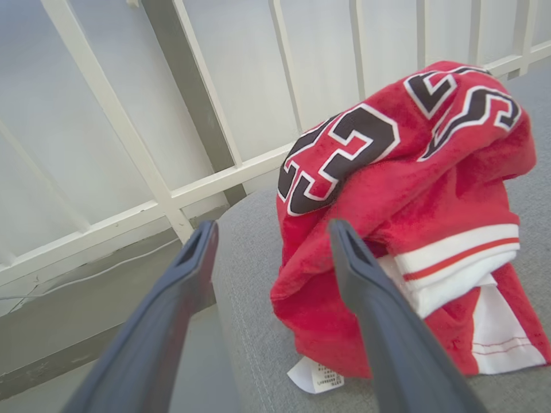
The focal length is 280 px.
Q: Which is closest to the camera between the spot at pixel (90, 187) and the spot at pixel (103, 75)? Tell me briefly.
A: The spot at pixel (103, 75) is closer to the camera.
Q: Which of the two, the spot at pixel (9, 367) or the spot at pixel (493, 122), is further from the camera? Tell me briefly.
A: I think the spot at pixel (9, 367).
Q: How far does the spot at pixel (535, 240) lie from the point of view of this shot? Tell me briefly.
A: The depth is 22.0 centimeters.
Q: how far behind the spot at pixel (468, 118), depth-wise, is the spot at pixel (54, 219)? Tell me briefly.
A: Around 70.6 centimeters deeper.
